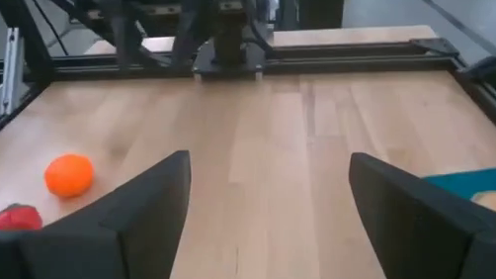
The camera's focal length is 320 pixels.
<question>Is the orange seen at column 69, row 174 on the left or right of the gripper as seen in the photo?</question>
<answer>left</answer>
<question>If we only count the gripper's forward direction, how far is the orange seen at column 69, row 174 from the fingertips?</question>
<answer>roughly 8.8 inches</answer>
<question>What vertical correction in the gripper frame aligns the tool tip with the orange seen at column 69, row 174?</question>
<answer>down: 5.1 inches</answer>
